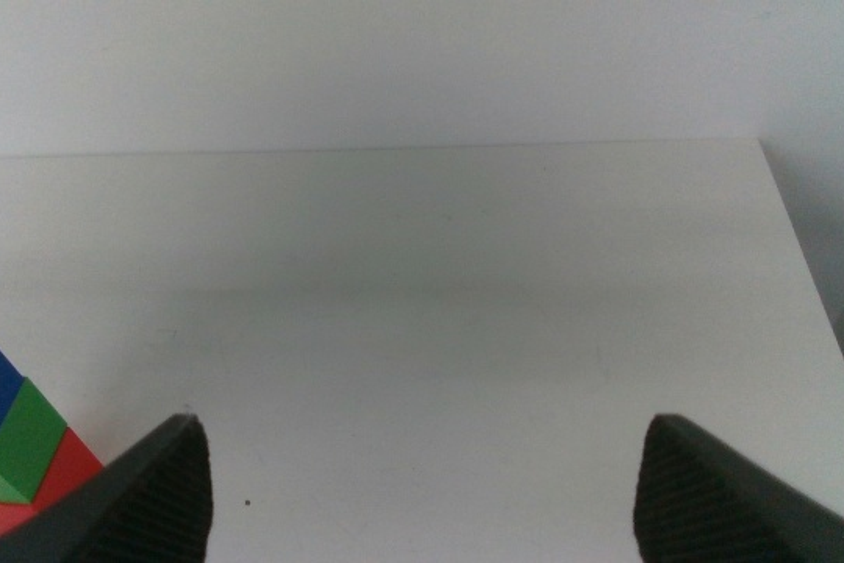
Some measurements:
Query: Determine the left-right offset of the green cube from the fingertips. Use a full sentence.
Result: The left/right gap between the gripper fingers and the green cube measures 7.8 in left.
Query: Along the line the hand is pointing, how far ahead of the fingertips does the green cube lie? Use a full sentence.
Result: The forward offset of the green cube from the gripper's fingertips along the gripper's axis is 7.8 in.
